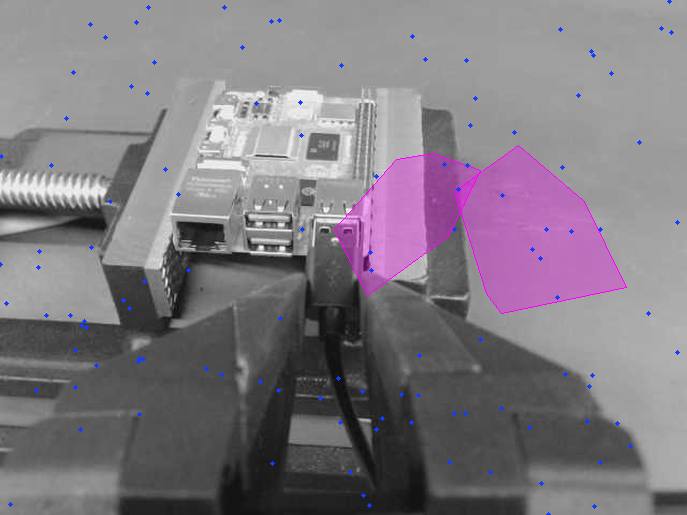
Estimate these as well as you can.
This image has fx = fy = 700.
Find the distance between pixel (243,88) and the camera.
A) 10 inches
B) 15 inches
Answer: B) 15 inches
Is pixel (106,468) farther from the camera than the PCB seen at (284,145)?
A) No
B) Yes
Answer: A) No
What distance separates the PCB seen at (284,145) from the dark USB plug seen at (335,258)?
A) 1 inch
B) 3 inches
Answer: B) 3 inches
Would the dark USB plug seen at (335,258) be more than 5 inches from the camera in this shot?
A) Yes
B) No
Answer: A) Yes
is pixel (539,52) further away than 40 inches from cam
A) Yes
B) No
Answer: B) No
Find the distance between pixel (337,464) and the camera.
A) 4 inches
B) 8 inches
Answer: B) 8 inches
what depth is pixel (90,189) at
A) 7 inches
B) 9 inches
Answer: B) 9 inches
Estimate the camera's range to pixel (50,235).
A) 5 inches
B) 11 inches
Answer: B) 11 inches
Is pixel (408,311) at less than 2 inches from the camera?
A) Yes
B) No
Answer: B) No
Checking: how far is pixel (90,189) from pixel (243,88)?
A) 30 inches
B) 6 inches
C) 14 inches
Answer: B) 6 inches
